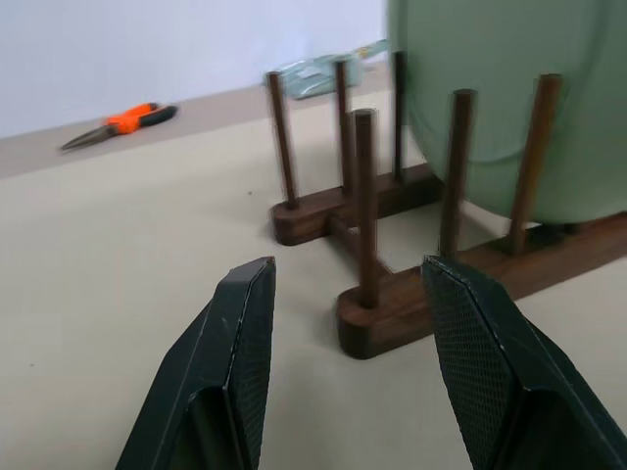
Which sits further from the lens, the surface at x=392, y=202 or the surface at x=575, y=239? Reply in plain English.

From the camera's viewpoint, the farther of the surface at x=575, y=239 and the surface at x=392, y=202 is the surface at x=392, y=202.

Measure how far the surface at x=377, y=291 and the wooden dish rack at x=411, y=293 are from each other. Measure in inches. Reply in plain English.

The surface at x=377, y=291 and the wooden dish rack at x=411, y=293 sit about 0.7 inches from each other.

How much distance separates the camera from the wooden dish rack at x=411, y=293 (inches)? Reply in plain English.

Measured from the camera, the wooden dish rack at x=411, y=293 is 6.3 inches away.

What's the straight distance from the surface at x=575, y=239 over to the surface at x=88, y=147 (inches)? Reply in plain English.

The estimated distance from the surface at x=88, y=147 to the surface at x=575, y=239 is 18.8 inches.

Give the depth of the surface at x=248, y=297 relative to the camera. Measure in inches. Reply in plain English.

The distance between the lens and the surface at x=248, y=297 is 3.0 inches.

